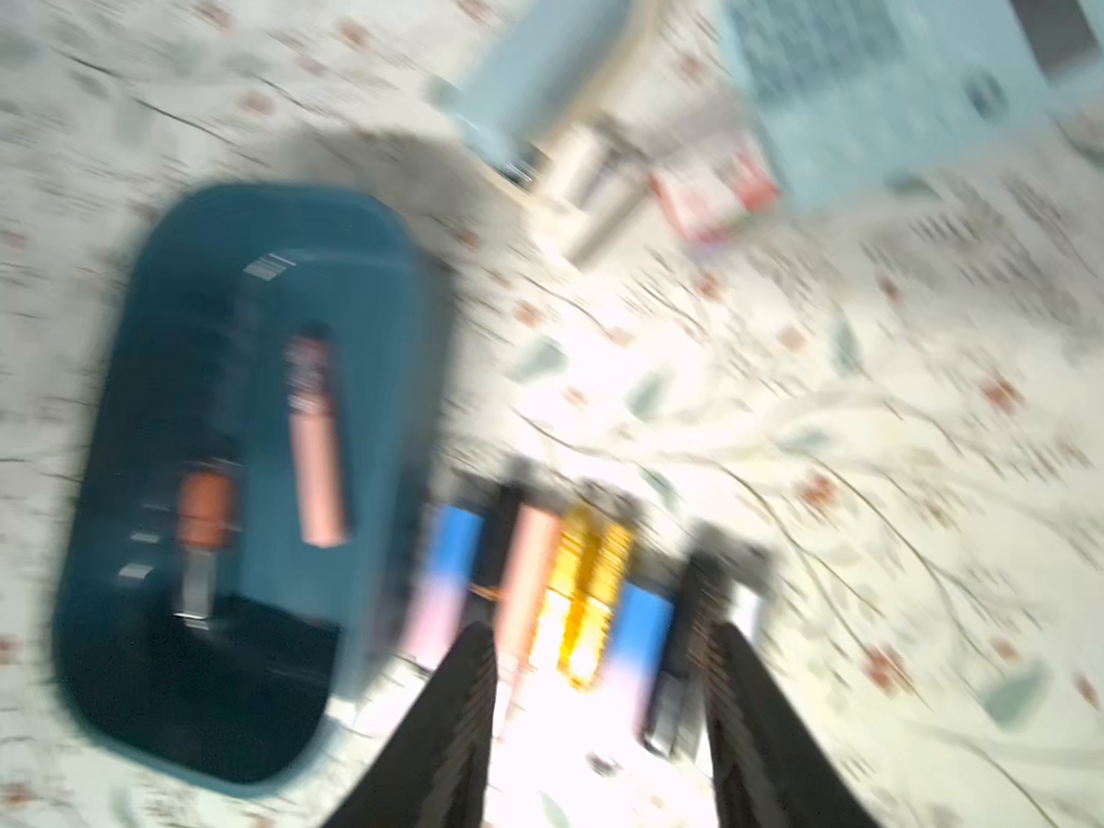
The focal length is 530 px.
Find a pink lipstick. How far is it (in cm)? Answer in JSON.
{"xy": [317, 446], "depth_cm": 28.6}
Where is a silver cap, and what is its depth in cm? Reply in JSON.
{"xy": [199, 583], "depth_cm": 28.4}
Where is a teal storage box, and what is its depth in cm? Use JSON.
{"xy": [202, 346], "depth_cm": 29.0}
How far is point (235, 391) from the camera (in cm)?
31.2
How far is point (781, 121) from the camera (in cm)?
26.1
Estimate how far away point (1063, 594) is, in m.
0.228
